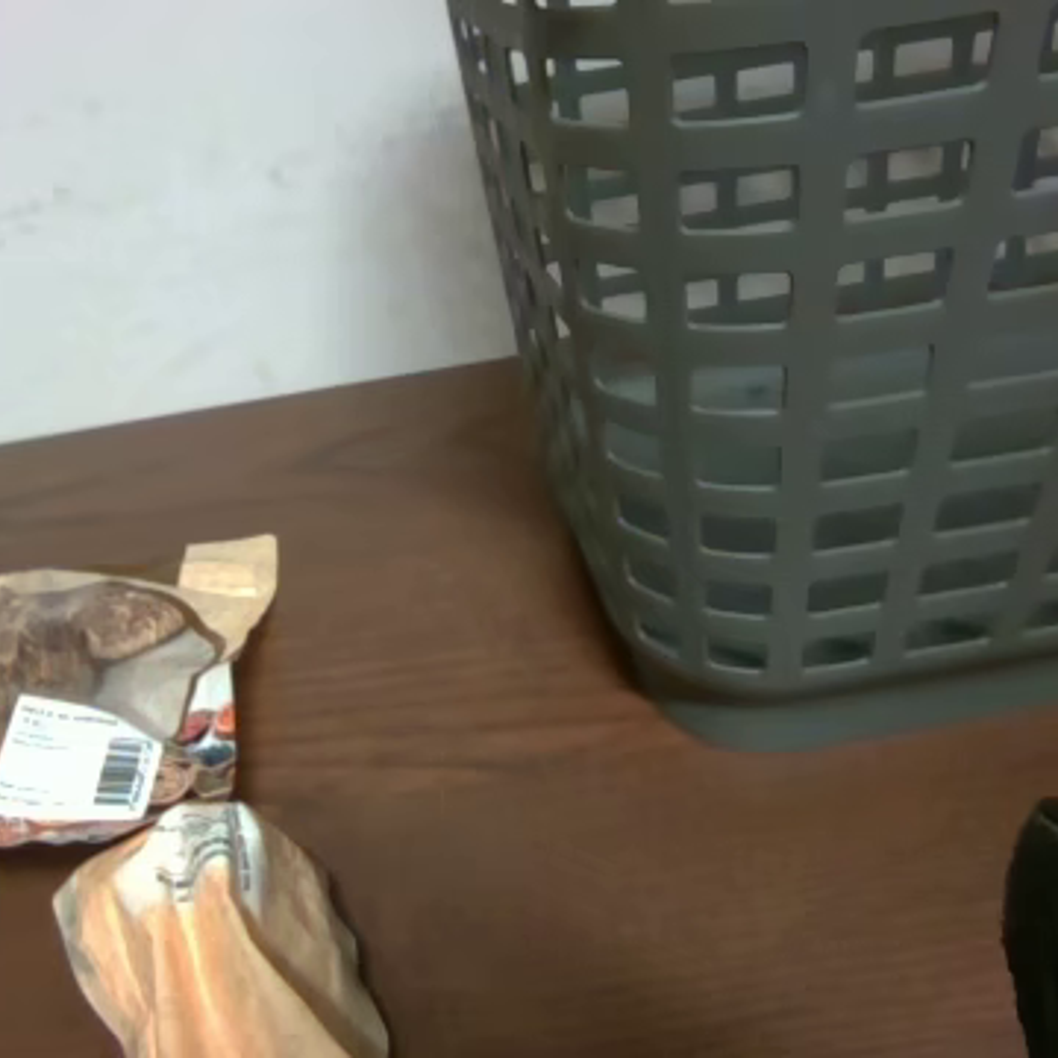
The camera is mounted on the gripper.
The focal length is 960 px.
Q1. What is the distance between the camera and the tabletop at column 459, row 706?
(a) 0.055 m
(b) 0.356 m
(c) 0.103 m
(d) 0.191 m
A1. (b) 0.356 m

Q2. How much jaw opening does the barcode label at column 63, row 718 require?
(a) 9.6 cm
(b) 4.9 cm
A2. (b) 4.9 cm

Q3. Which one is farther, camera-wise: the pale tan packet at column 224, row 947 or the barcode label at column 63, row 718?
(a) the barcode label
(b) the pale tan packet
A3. (a) the barcode label

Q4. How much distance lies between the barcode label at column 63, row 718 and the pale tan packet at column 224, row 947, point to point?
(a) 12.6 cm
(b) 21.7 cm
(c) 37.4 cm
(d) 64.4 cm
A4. (a) 12.6 cm

